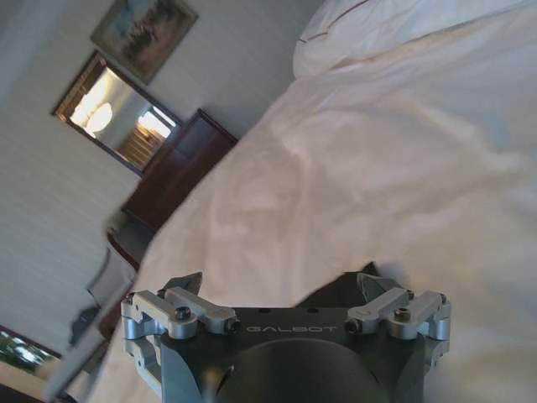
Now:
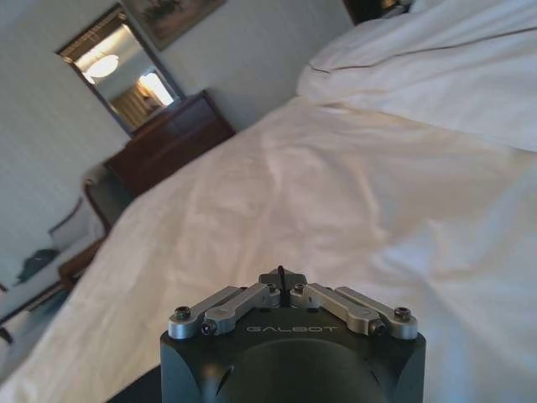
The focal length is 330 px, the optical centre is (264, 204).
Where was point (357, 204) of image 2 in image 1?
[433, 141]
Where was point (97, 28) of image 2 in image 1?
[83, 79]
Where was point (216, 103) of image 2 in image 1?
[215, 120]
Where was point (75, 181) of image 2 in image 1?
[98, 234]
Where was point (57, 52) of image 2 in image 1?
[52, 113]
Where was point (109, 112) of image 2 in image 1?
[117, 160]
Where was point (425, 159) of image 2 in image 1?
[516, 52]
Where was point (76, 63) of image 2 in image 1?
[73, 120]
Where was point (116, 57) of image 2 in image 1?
[110, 105]
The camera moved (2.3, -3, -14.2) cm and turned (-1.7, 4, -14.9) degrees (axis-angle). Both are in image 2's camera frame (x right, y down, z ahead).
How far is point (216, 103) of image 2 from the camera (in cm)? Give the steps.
Same point in image 1: (215, 120)
Lens distortion: small
Corrected for the turn = (215, 120) rotated by (1.7, -4, 14.9) degrees = (216, 96)
Disparity in y = 96 - 103 = -7 px, too small to triangulate
Estimated depth ≈ 335.6 cm
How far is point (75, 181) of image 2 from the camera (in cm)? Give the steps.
Same point in image 1: (98, 234)
Lens distortion: small
Corrected for the turn = (98, 234) rotated by (1.7, -4, 14.9) degrees = (67, 177)
Disparity in x = 67 - 75 = -8 px, too small to triangulate
Estimated depth ≈ 344.6 cm
